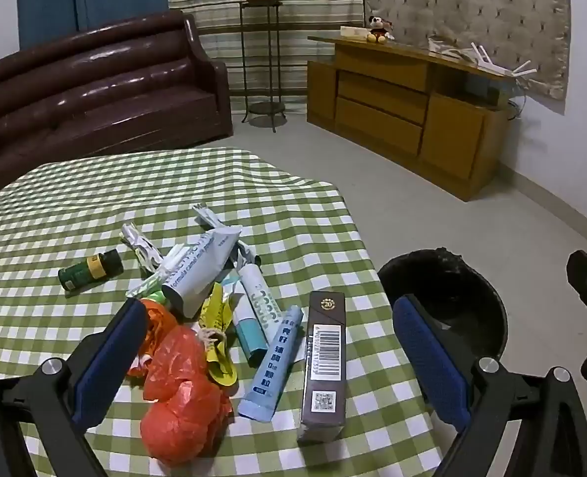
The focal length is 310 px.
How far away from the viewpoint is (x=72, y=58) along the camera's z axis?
138.1 cm

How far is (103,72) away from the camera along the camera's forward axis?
5.073 feet

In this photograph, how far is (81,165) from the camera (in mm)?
480

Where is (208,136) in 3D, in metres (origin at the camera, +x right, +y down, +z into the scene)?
(-0.538, -0.651, 1.819)

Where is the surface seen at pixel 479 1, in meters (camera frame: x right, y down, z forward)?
(1.077, -1.260, 1.049)

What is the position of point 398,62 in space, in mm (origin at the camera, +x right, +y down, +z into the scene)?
(536, -850, 1253)

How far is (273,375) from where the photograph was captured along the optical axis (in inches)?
6.80

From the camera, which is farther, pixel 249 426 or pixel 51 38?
pixel 51 38

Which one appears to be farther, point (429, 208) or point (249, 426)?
point (429, 208)

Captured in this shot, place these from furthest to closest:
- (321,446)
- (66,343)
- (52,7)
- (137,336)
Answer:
(52,7) → (66,343) → (321,446) → (137,336)

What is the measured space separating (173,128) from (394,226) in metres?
1.354

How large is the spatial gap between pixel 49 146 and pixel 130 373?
164.3cm

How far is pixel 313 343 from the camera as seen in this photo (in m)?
0.150

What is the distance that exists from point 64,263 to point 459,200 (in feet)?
5.136

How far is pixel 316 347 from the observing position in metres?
0.148

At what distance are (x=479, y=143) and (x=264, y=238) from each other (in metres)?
1.287

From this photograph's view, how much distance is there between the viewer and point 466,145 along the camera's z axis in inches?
47.21

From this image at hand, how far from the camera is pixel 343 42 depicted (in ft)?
4.690

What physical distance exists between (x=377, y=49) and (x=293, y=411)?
157.3 centimetres

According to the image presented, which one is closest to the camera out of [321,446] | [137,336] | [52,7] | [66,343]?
[137,336]

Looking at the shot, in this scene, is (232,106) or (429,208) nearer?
(429,208)

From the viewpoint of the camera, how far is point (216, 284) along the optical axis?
0.210 m

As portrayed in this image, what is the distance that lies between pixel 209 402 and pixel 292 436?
53 millimetres
